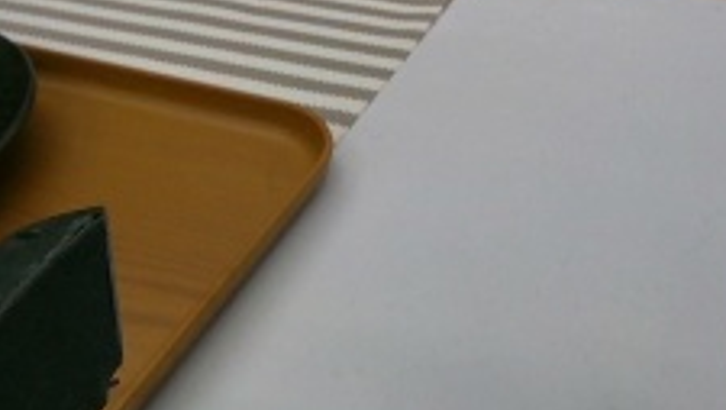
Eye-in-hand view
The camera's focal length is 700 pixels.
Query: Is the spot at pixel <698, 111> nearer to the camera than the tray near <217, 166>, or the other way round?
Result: tray near <217, 166>
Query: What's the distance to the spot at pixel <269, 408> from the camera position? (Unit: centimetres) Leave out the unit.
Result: 18.0
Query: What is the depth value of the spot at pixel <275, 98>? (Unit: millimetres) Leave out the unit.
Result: 280
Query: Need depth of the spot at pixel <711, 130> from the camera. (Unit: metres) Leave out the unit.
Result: 0.290
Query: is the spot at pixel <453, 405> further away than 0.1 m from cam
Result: yep
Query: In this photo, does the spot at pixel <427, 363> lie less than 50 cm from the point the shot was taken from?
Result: yep
